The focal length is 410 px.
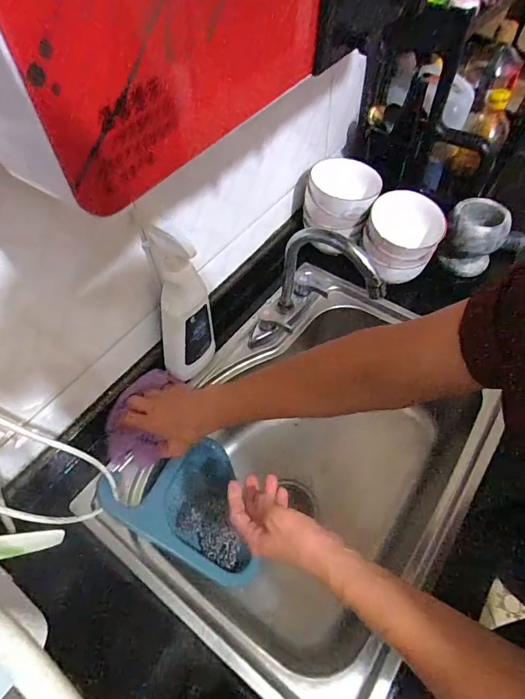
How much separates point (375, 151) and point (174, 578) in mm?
801

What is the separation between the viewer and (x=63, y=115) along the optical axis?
0.497 ft

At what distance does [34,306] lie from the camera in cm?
44.1

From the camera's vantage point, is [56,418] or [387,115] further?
[387,115]

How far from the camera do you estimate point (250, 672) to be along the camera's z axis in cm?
44.5

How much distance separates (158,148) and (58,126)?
5.1cm

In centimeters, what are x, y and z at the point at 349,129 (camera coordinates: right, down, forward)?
(16.5, -41.6, 77.5)

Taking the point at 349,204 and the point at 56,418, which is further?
the point at 349,204

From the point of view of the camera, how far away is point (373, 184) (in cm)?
70.6

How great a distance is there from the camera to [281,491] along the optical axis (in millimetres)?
504

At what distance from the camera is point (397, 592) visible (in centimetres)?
36.6

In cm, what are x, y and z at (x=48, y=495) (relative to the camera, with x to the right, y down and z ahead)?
(-29.2, 19.9, 55.9)

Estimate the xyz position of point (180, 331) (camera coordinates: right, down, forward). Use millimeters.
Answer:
(-116, -26, 581)

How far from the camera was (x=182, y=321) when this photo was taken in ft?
1.853

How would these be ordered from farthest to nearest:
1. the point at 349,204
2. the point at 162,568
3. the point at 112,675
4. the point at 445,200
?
the point at 445,200 → the point at 349,204 → the point at 162,568 → the point at 112,675

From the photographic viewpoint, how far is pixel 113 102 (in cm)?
16.4

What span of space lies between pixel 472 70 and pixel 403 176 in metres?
0.216

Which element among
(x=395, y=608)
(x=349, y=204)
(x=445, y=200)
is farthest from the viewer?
(x=445, y=200)

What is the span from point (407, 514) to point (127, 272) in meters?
0.545

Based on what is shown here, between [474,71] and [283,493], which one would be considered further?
[474,71]

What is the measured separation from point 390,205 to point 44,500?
70.0 centimetres

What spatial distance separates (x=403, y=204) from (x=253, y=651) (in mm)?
683

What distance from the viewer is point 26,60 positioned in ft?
0.437
